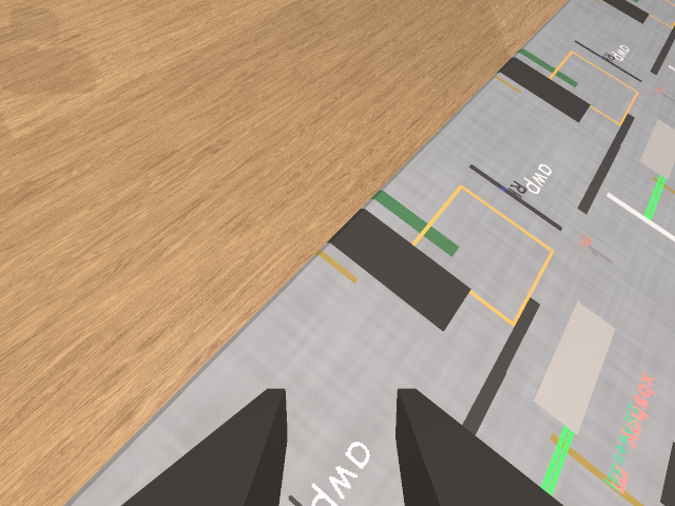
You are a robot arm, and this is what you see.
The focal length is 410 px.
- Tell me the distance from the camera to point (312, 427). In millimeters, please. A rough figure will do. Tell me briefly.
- 149 mm from the camera.
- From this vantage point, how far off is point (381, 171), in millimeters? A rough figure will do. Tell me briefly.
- 1068 mm, roughly.
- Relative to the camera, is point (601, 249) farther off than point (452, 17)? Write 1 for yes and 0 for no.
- 0
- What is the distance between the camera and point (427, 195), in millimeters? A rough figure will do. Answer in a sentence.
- I'd estimate 217 mm.
